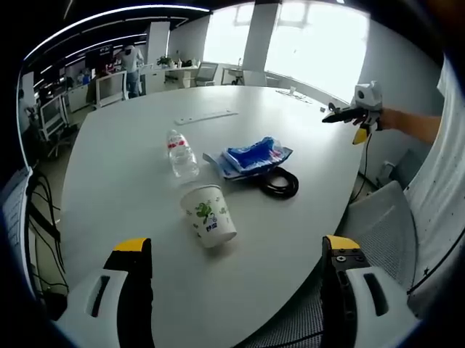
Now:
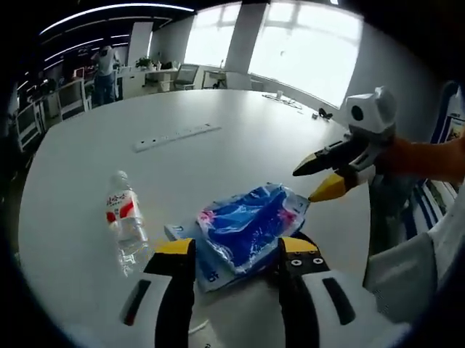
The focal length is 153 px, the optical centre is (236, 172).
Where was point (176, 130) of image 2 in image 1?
[205, 114]
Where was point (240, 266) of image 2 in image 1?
[244, 168]
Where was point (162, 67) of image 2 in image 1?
[182, 65]
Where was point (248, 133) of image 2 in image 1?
[258, 117]
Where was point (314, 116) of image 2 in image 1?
[322, 109]
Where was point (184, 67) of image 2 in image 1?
[203, 65]
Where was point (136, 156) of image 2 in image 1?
[179, 127]
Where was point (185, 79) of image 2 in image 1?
[205, 76]
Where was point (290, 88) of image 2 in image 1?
[303, 84]
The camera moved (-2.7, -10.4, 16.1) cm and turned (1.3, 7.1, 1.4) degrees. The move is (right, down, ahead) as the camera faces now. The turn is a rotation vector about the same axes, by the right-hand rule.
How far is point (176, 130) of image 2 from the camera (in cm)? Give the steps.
In image 1: (205, 114)
Lens distortion: too large to triangulate
Depth by eye ≈ 42.5 cm
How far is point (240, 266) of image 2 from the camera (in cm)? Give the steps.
In image 1: (244, 168)
Lens distortion: too large to triangulate
Depth by eye ≈ 14.4 cm
